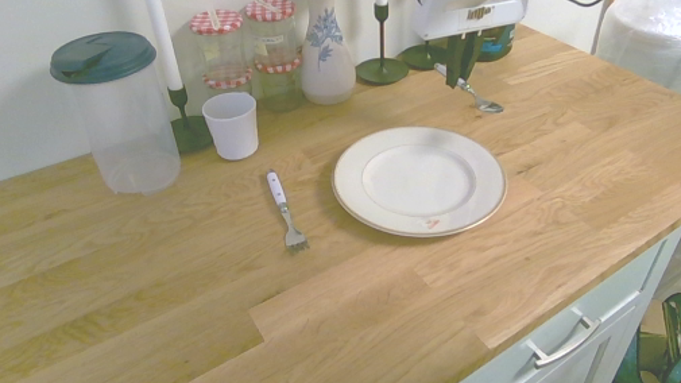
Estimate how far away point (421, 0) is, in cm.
72.5
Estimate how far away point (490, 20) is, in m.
0.79
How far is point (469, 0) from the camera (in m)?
0.76
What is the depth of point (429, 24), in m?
0.74
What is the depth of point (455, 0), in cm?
74.0
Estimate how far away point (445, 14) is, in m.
0.74
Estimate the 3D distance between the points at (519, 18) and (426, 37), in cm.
17.6
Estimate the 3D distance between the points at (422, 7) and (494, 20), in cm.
13.5
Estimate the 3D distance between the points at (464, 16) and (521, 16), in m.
0.12
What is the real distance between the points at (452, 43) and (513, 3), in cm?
10.8
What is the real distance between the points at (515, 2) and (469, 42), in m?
0.09
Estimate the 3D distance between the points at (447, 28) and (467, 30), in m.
0.04
